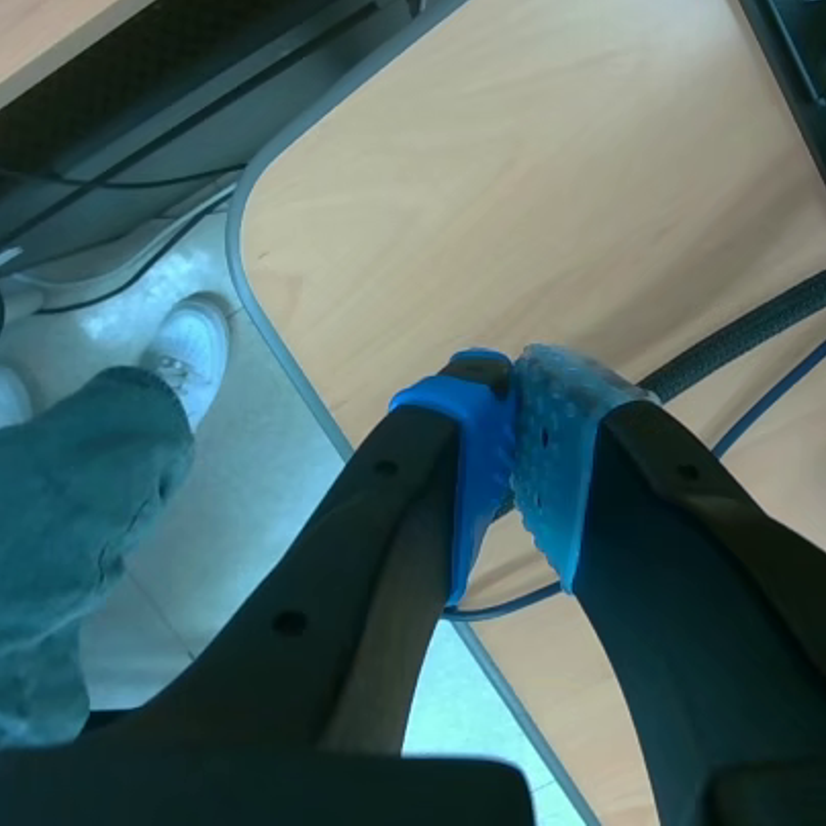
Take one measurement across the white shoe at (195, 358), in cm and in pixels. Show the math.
Real size ~ 10.7 cm
Edge pixels: (155, 333), (223, 376)
Size in the image = sqrt((223 - 155)**2 + (376 - 333)**2) = 80 px
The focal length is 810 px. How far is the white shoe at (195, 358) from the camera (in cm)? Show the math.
Depth = focal length * real size / size in the image = 810 * 10.7 / 80 = 108.3 cm
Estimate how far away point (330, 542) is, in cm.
7.9
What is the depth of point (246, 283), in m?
0.36
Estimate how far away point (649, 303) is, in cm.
35.7
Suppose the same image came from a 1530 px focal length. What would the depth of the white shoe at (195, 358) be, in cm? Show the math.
Depth = focal length * real size / size in the image = 1530 * 10.7 / 80 = 204.6 cm
